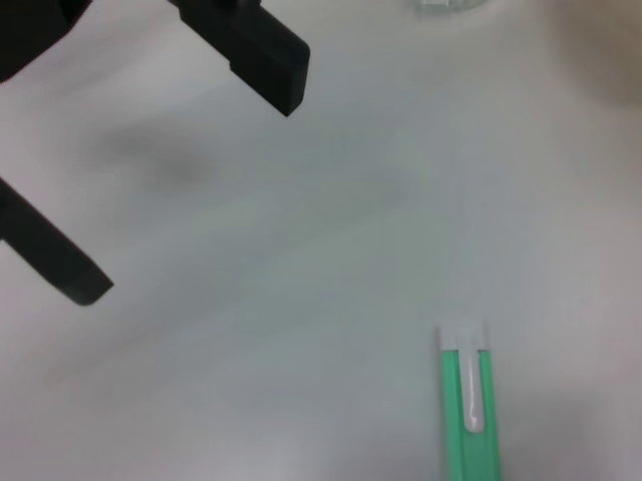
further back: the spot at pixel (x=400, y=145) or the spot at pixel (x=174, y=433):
the spot at pixel (x=400, y=145)
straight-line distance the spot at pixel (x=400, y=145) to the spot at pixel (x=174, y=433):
13.1 cm
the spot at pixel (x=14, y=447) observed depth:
20.3 cm
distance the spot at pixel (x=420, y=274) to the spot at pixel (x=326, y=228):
3.8 cm
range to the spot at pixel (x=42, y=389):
21.0 cm
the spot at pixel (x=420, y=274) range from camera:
21.4 cm
